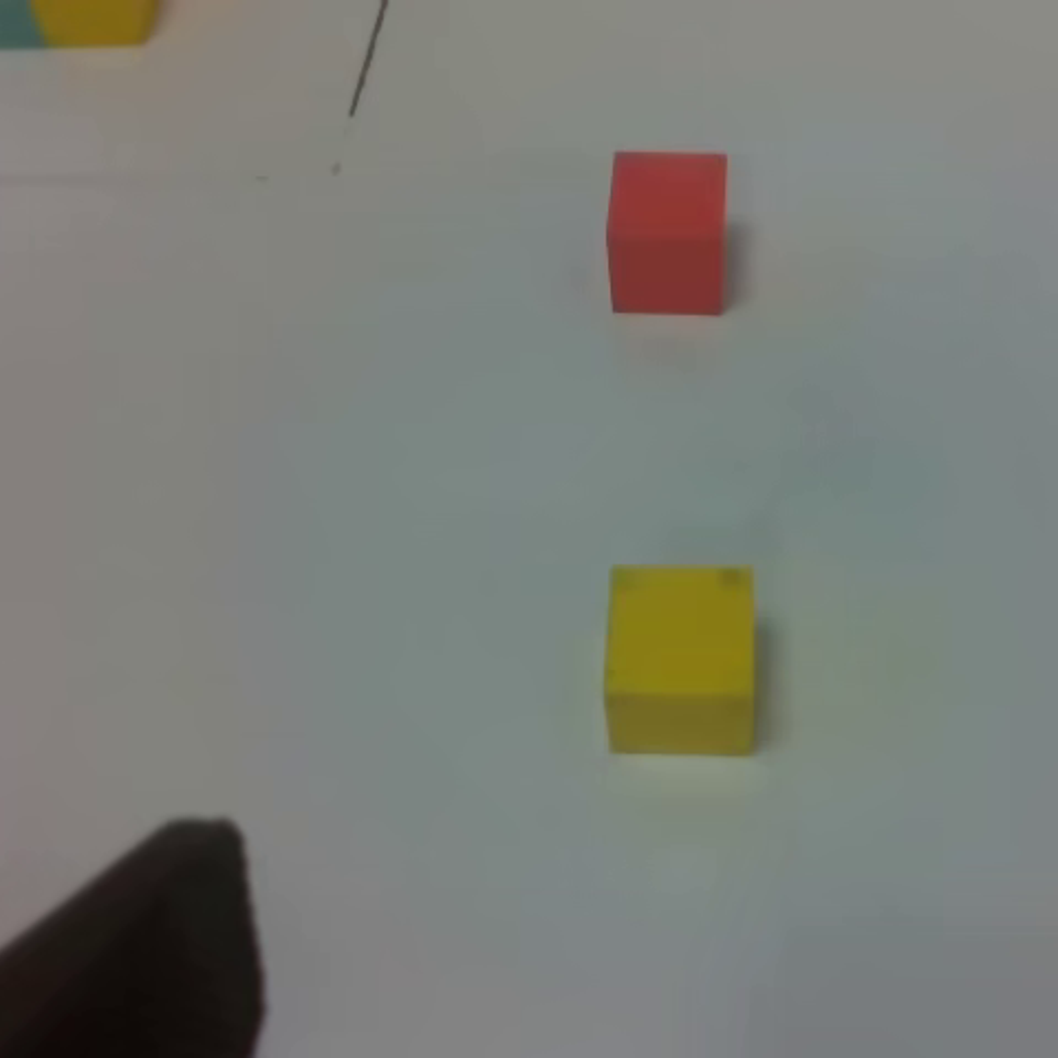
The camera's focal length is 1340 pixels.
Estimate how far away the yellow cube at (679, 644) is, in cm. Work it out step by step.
True size: about 5.2 cm
Opposite edges: (679, 567), (679, 752)
Size in pixels = 752 - 567 = 185 px
Depth = focal length * true size / size in pixels = 1340 * 5.2 / 185 = 37.7 cm
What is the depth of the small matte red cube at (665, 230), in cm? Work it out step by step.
True size: about 5.4 cm
Opposite edges: (664, 311), (667, 153)
Size in pixels = sqrt((667 - 664)^2 + (311 - 153)^2) = 158 px
Depth = focal length * true size / size in pixels = 1340 * 5.4 / 158 = 45.8 cm
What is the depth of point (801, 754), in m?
0.38
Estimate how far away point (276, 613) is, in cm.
40.9
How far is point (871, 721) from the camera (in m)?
0.39
